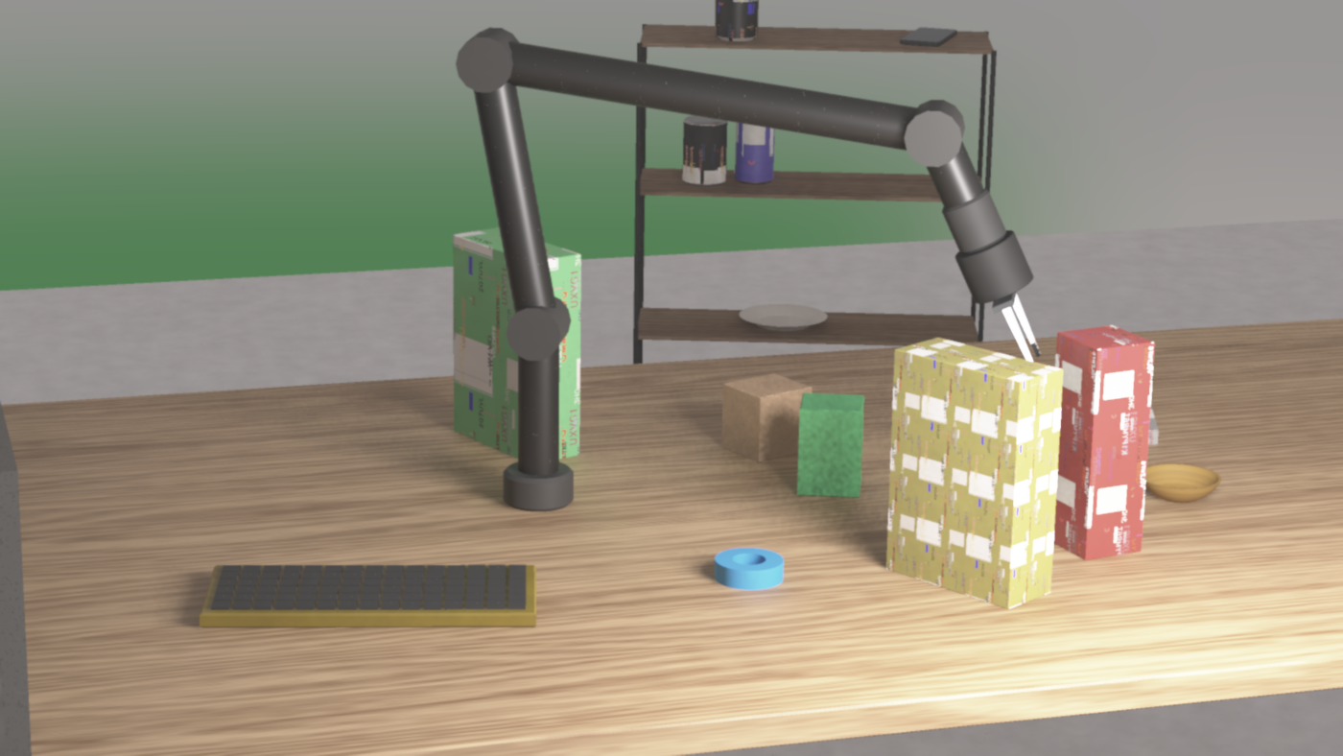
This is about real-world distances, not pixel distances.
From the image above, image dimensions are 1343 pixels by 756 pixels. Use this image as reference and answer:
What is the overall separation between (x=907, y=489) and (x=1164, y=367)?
0.83 metres

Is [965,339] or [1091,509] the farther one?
[965,339]

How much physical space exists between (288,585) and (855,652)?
52.5 centimetres

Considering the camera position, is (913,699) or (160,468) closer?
(913,699)

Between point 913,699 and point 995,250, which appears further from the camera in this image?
point 995,250

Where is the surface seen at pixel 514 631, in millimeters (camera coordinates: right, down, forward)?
(-141, 228, 2641)

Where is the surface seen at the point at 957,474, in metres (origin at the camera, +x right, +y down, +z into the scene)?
(0.265, 0.089, 2.727)

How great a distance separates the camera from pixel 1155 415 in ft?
10.88

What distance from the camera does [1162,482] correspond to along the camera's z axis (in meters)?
3.06

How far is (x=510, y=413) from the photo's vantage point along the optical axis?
3.12 metres

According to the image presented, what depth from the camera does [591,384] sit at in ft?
11.16

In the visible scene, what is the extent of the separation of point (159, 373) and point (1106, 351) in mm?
4053

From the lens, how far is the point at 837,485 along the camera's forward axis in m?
3.02

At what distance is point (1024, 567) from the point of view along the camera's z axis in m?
2.72

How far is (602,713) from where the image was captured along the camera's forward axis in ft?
8.08

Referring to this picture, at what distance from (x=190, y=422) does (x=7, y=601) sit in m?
1.00

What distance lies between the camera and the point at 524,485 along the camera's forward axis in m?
2.95
